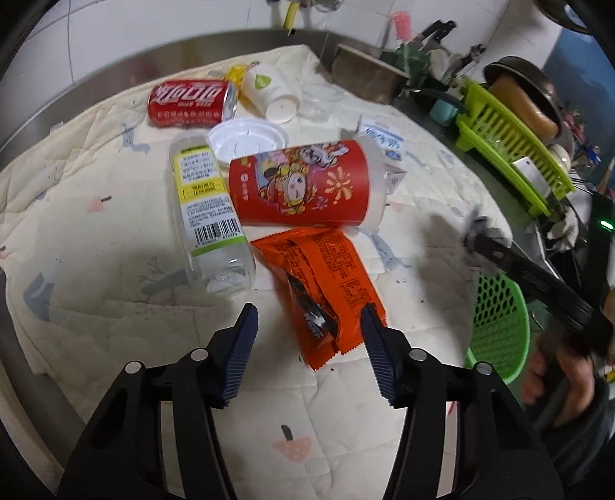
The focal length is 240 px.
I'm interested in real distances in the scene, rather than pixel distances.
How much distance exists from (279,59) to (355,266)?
1.567 ft

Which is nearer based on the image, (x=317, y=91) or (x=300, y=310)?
(x=300, y=310)

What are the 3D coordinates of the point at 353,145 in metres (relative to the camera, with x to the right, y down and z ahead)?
(0.034, -0.080, 0.171)

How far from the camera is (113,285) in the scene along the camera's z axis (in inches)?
5.53

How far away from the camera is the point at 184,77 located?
249mm

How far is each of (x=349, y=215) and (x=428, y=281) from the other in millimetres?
113

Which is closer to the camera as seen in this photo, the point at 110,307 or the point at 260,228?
the point at 110,307

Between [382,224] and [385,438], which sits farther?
[382,224]

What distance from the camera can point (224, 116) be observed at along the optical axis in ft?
0.783

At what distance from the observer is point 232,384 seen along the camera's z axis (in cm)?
7.2

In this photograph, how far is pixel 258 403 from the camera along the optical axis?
0.434 feet

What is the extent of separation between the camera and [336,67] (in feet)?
1.343

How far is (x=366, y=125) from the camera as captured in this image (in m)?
0.270

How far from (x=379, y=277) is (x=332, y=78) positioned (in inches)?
18.90

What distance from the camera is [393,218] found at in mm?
253

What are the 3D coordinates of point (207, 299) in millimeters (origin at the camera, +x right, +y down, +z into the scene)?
(-76, 38, 161)
